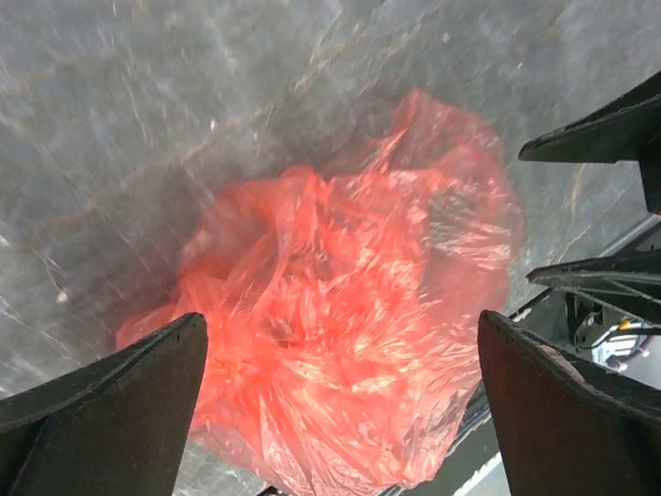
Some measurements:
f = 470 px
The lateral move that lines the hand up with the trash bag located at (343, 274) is 1 millimetre right.
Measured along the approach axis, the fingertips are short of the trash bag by 55 millimetres.
